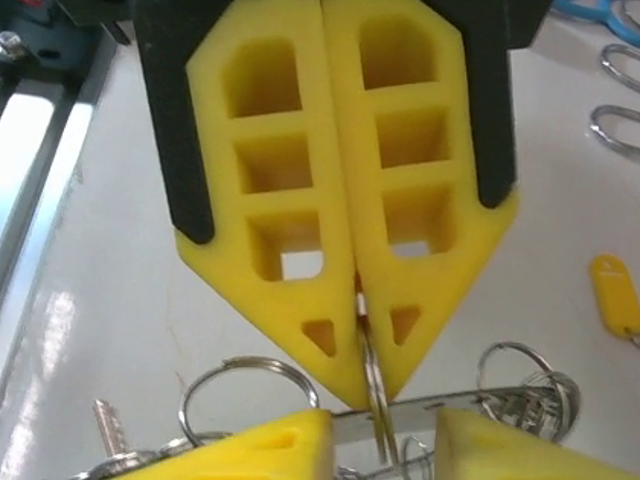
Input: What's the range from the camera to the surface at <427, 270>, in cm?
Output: 8.8 cm
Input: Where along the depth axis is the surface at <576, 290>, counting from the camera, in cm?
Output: 29.7 cm
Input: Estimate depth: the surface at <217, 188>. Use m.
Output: 0.087 m
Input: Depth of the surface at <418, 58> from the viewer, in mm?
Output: 88 mm
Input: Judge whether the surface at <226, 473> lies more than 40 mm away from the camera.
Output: yes
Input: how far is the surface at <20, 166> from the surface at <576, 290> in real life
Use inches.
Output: 10.9 in
